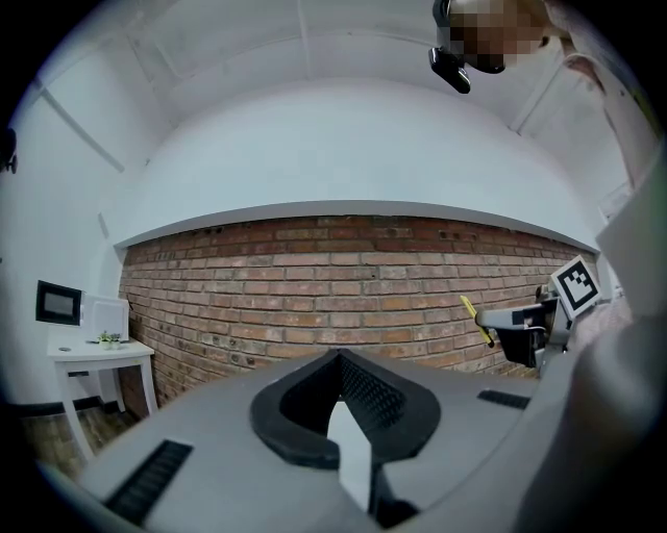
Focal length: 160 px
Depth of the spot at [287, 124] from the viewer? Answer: 0.69 metres
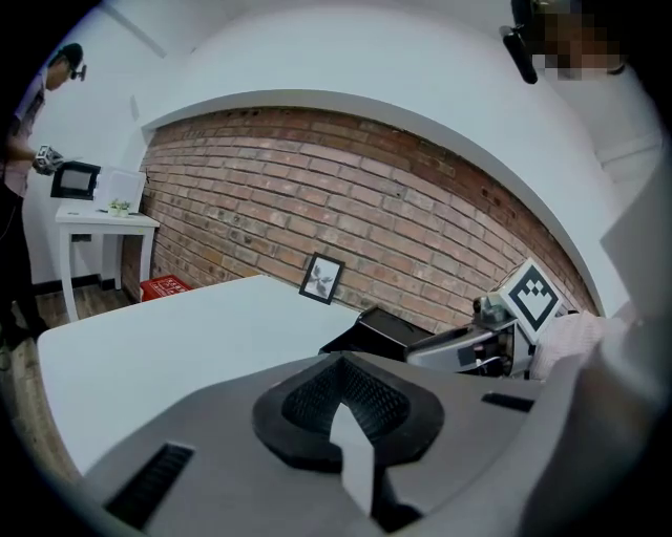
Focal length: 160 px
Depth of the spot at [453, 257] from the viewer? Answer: 0.50 metres
